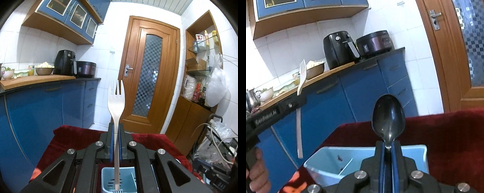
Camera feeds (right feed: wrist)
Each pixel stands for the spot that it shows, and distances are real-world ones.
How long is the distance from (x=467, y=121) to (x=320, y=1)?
4.015 feet

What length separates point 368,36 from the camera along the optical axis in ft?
4.11

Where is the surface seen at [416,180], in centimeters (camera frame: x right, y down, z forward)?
(2.6, 4.4, 6.7)

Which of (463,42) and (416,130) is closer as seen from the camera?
(416,130)

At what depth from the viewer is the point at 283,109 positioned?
0.16 meters

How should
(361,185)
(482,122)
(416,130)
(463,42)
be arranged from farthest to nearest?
(463,42) > (416,130) > (482,122) > (361,185)

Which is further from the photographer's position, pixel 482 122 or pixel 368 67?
pixel 368 67

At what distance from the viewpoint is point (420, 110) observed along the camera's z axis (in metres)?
1.53

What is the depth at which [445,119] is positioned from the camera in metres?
0.37

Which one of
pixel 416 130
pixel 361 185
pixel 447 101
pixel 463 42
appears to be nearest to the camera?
pixel 361 185

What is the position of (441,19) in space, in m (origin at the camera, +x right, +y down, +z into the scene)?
(0.591, -0.651, 1.008)

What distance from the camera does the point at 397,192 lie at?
6.4 cm

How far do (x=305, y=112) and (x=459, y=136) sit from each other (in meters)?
0.68

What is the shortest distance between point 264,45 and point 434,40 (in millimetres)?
1395

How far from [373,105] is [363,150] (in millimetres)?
857

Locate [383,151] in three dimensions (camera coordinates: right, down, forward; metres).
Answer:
(0.013, 0.040, 0.103)

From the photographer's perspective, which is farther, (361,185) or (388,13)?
(388,13)

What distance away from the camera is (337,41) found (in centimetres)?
109.7

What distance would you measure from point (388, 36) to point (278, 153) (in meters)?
1.25

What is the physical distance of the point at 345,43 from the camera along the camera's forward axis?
1.12m

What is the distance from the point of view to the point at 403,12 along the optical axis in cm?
120.2

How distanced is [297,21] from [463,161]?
4.487 ft

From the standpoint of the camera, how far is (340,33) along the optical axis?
3.674 feet
